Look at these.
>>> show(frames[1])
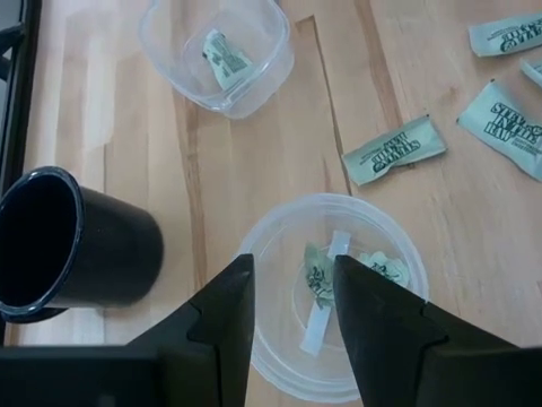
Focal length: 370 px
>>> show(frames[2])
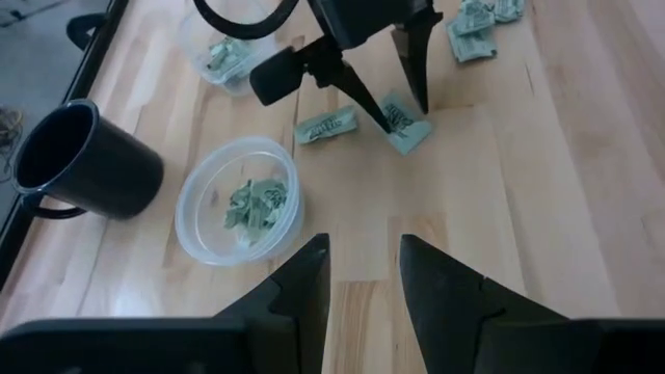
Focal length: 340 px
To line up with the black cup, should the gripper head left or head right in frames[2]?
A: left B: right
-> A
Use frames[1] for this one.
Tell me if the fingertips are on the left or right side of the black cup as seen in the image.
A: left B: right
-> B
